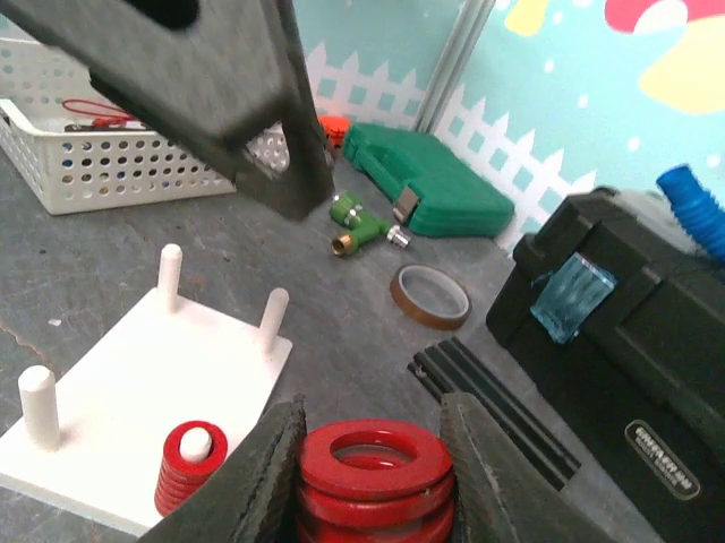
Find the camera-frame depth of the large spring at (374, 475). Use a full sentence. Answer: Measured from the camera, the large spring at (374, 475) is 0.076 m away.
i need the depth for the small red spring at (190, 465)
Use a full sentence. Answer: From the viewpoint of this photo, the small red spring at (190, 465) is 0.212 m away.
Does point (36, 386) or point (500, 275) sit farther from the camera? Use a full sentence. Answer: Of point (36, 386) and point (500, 275), the one farther from the camera is point (500, 275).
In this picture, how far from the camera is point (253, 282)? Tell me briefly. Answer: Point (253, 282) appears at a camera distance of 0.424 m.
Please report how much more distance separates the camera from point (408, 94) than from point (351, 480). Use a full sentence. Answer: The additional distance from the camera to point (408, 94), beyond point (351, 480), is 0.711 m.
